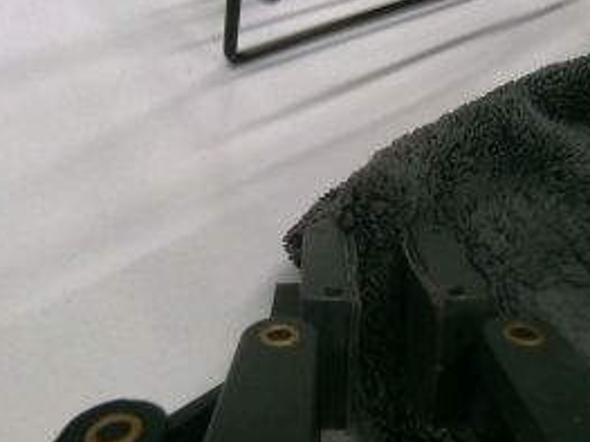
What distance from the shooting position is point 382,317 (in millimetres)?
94

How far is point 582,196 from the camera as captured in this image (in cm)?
13.6

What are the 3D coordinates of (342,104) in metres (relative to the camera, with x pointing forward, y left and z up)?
(0.171, -0.017, 0.041)

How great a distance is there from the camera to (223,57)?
0.171 m

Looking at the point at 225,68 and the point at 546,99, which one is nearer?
the point at 546,99

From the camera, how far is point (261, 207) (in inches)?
5.69

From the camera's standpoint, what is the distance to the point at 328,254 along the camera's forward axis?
0.088m

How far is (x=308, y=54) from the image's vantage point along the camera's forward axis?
180 millimetres

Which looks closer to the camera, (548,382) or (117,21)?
(548,382)

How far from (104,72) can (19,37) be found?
0.094 ft

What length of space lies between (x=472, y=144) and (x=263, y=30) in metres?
0.098

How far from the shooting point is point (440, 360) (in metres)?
0.074

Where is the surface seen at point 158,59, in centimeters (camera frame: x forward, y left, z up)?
(16.5, 4.5, 5.3)

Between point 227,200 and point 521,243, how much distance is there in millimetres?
82

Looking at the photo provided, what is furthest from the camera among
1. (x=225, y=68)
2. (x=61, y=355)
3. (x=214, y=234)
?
(x=225, y=68)

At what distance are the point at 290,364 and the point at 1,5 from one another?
6.39 inches

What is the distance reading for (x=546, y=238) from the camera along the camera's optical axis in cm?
12.7

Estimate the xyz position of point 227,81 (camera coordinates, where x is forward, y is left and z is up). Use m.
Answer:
(0.166, 0.022, 0.047)

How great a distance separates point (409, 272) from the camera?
0.087 metres

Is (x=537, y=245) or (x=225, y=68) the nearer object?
(x=537, y=245)

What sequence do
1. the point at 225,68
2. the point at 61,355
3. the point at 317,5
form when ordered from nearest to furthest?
1. the point at 61,355
2. the point at 225,68
3. the point at 317,5

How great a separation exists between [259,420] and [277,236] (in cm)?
8.9

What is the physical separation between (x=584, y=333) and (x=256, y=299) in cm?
8.2
